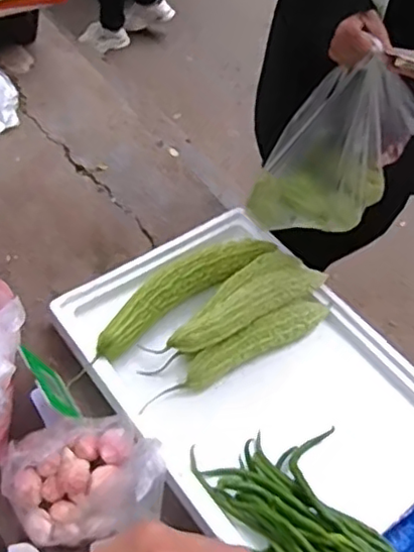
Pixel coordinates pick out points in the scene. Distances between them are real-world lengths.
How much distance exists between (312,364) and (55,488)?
0.476 m

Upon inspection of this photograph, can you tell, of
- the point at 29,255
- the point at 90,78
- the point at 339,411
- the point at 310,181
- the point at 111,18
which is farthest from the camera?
the point at 111,18

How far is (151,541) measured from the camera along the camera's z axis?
12.30 inches

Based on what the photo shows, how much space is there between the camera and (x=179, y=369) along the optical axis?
41.41 inches

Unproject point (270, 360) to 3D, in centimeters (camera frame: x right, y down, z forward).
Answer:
(10.8, 14.5, 108.8)

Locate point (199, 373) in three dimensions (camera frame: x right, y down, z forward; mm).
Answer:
(-12, 157, 1016)

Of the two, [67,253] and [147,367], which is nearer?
[147,367]

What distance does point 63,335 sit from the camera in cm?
108.7

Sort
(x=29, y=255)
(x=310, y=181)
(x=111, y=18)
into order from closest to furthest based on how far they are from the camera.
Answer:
(x=310, y=181)
(x=29, y=255)
(x=111, y=18)

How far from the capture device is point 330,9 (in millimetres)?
917

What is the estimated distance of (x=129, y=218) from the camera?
1.268m

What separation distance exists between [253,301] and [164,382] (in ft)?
0.652

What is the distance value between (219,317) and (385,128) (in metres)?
0.383

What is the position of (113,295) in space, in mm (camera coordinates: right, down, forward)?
(-165, 33, 1091)

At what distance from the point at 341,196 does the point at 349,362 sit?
318 mm

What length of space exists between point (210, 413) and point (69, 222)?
19.21 inches

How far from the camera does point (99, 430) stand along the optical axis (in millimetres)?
934

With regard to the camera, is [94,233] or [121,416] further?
[94,233]

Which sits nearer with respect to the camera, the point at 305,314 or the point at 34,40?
the point at 305,314

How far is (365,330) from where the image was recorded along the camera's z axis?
3.651 feet

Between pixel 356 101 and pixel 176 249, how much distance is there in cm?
44.1

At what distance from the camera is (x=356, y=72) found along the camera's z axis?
2.803ft

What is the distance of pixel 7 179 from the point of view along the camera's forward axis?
1268 mm
